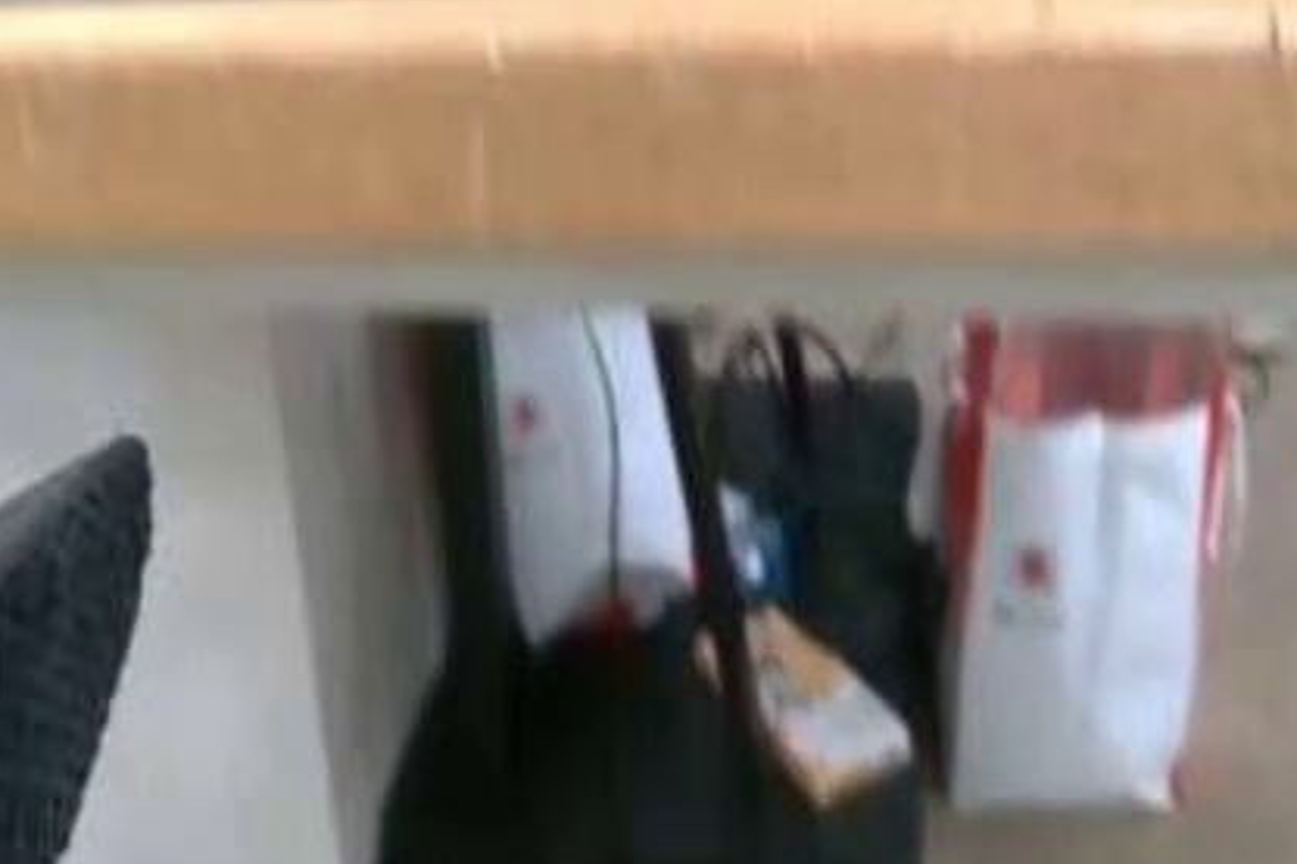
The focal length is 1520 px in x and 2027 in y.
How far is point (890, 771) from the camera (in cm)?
118.6
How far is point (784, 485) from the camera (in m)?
1.509
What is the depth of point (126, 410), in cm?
103.2
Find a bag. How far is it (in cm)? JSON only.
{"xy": [1095, 475], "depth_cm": 117.4}
